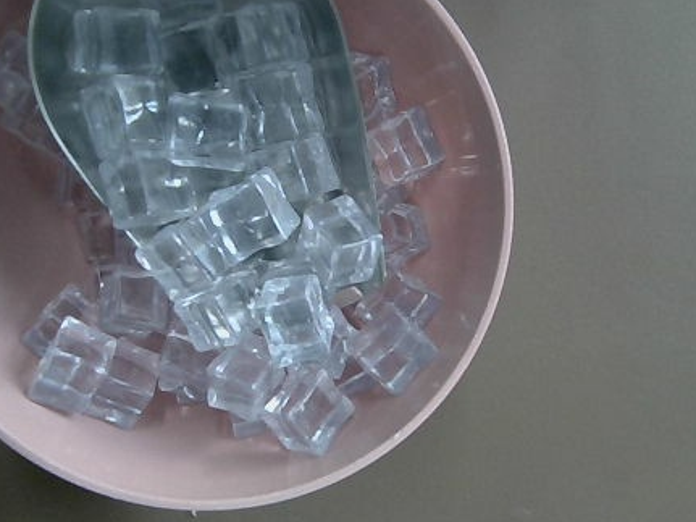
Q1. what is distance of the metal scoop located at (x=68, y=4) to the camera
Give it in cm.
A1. 24 cm

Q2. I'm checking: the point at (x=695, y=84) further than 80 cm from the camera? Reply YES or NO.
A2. NO

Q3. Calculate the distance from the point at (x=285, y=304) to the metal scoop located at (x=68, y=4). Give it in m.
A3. 0.12 m

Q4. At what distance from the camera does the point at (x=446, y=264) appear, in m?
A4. 0.29 m

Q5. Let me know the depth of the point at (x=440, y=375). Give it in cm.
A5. 26 cm

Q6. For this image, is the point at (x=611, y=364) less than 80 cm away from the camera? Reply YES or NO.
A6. YES

